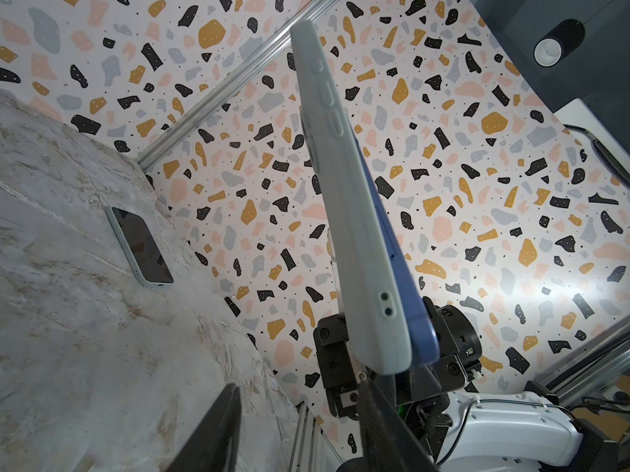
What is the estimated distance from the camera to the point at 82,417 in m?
0.21

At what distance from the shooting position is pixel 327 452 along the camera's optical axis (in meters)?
0.59

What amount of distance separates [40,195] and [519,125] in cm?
99.6

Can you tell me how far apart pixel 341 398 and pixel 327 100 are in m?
0.19

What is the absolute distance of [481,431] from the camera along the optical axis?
295mm

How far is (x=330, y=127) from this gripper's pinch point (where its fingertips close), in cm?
9.6

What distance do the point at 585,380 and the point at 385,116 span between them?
0.72 meters

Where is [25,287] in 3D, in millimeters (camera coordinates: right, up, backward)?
(-285, -47, -240)

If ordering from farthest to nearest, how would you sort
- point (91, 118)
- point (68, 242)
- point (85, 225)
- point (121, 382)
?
point (91, 118) > point (85, 225) > point (68, 242) > point (121, 382)

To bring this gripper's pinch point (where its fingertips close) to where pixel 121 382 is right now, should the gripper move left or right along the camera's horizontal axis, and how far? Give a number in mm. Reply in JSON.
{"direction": "left", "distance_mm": 203}

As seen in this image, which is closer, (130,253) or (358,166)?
(358,166)

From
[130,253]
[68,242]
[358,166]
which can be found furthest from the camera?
[130,253]

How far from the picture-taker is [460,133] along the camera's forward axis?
0.73 m

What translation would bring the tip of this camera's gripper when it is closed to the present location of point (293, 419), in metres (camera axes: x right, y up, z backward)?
(-0.041, -0.315, -0.459)

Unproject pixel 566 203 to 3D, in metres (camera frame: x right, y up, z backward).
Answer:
(0.620, 0.074, -0.702)

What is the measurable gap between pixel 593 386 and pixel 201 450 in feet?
2.83

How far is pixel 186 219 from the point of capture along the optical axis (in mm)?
708

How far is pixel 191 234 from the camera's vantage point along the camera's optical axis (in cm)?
70.4

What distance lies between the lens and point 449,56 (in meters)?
0.74

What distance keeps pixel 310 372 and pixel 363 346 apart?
643 millimetres

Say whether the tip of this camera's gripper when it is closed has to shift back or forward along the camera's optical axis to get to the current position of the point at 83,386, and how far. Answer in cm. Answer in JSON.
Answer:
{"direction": "forward", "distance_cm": 14.0}

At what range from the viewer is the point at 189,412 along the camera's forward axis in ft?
1.06

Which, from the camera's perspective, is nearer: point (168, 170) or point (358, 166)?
point (358, 166)

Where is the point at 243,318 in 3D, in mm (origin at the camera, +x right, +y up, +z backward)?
(-190, -204, -678)

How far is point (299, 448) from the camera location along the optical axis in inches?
19.53

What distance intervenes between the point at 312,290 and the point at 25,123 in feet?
1.98

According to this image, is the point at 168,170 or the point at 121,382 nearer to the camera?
the point at 121,382
